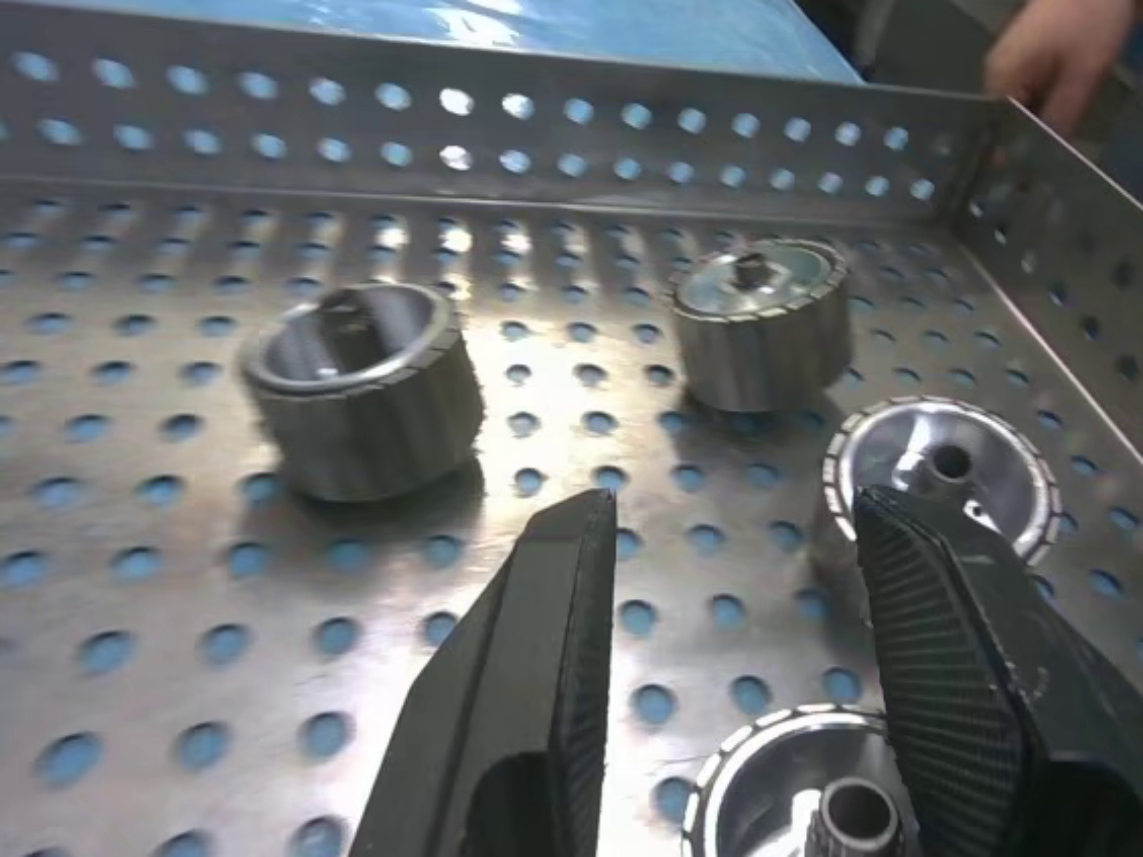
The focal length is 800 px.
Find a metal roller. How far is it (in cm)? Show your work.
Position in the image: (361, 385)
Endpoints: (269, 434), (465, 351)
Size in pixels = √((465 - 269)² + (434 - 351)²) = 213 px
Actual size ≈ 3.5 cm
Depth = focal length × actual size / size in pixels = 800 × 3.5 / 213 = 13.1 cm
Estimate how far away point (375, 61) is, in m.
0.193
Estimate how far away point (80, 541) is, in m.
0.125
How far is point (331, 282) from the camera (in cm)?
18.0
